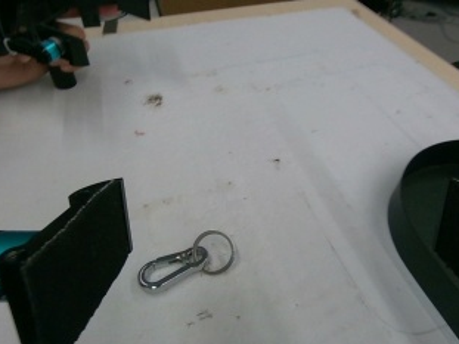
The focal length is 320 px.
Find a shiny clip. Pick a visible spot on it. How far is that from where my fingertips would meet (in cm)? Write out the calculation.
Where the fingertips would meet: at (271, 195), depth ≈ 11.2 cm
Shiny clip: at (182, 257), depth ≈ 22.1 cm
Ahead = object depth - fingertip depth = 22.1 - 11.2 = 10.9 cm
Right of the fingertips ≈ -5.3 cm
Down from the fingertips ≈ 5.0 cm
Total distance = sqrt(ahead^2 + right^2 + down^2) = sqrt(10.9^2 + (-5.3)^2 + 5.0^2) = 13.1 cm
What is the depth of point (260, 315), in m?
0.20
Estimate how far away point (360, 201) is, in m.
0.26
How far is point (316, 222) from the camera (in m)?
0.25
